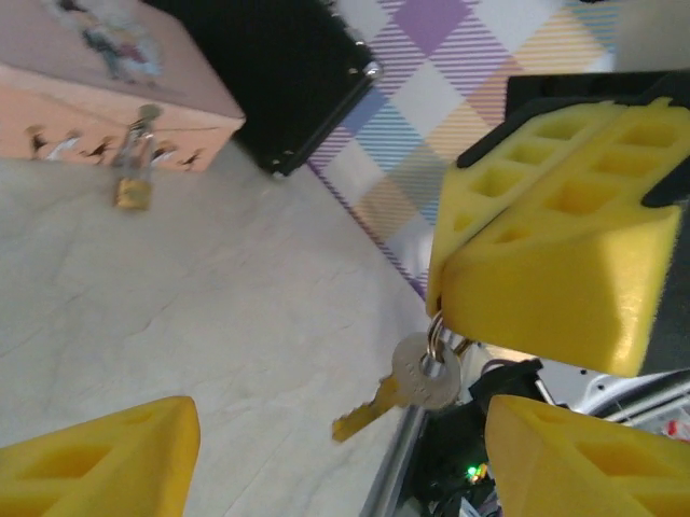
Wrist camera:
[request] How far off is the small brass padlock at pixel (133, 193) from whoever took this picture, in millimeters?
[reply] 383 millimeters
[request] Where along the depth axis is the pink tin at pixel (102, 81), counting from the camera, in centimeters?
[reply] 34.0 centimeters
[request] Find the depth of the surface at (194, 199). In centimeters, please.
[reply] 46.5 centimeters
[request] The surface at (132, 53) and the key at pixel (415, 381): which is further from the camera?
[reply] the surface at (132, 53)
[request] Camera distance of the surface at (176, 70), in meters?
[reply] 0.432 meters
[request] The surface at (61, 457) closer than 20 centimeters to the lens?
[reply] yes
